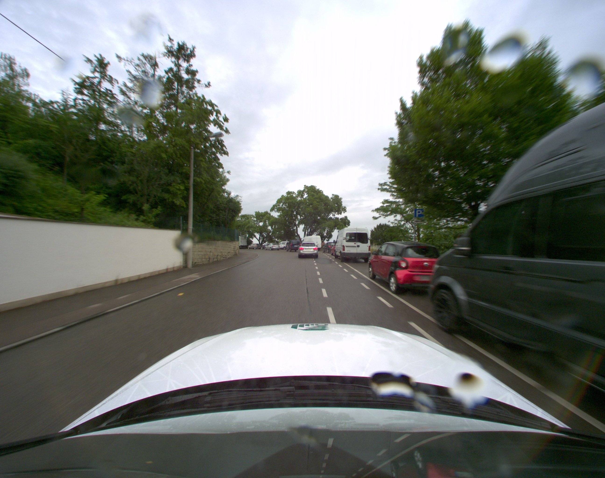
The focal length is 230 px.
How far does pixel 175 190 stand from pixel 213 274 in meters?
5.45

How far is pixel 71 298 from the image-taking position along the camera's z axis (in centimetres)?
658

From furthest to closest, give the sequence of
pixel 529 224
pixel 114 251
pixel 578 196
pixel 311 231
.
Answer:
pixel 311 231
pixel 114 251
pixel 529 224
pixel 578 196

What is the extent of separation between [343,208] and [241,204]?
28608 millimetres

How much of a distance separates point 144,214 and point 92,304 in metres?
7.77

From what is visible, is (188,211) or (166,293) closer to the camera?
(166,293)

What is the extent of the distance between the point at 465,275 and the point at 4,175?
14182mm

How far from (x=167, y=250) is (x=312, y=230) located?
42876 mm

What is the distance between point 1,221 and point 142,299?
364 centimetres

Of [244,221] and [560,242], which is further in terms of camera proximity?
[244,221]

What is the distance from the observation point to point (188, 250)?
45.4ft

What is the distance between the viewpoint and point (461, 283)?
11.6 feet

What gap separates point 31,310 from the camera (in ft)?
18.7

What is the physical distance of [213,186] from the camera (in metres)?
15.3

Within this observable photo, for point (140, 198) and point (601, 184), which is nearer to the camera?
point (601, 184)

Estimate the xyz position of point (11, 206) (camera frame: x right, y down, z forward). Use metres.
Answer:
(-10.98, -1.13, 8.41)

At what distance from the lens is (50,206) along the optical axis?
9805 mm

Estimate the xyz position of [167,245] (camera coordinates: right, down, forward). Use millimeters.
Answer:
(-7612, 442, 12358)

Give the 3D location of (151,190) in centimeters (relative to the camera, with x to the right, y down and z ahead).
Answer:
(-870, -261, 1272)

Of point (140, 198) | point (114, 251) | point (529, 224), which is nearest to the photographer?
point (529, 224)

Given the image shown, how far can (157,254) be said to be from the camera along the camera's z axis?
11.5m

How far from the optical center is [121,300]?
640 centimetres

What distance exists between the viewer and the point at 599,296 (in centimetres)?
188
